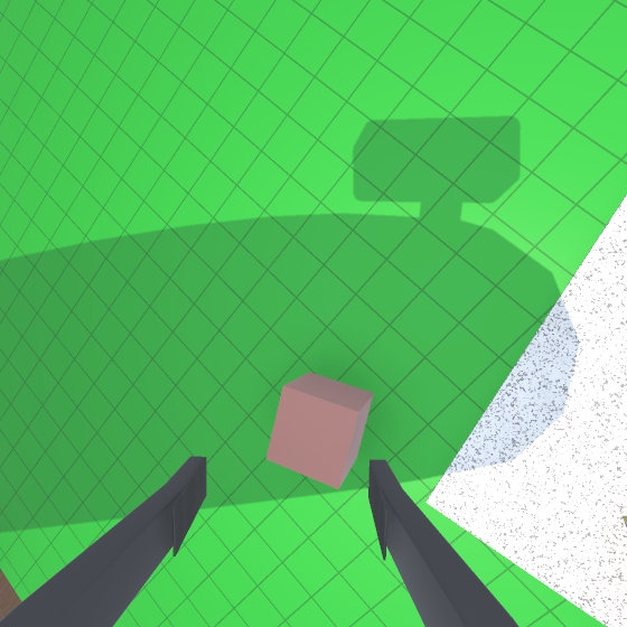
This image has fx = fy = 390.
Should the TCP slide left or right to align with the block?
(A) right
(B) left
(A)
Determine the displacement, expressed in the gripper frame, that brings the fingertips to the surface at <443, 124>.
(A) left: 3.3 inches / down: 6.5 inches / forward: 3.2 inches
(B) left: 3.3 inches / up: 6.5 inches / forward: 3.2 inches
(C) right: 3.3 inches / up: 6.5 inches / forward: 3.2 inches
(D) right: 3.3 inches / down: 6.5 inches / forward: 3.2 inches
(C)
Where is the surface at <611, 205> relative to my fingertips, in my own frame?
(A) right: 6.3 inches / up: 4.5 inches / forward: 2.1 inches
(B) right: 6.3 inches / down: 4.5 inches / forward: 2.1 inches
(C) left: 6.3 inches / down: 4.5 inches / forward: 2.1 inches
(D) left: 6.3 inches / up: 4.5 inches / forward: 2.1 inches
(A)
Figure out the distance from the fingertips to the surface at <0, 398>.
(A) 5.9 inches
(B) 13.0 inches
(B)
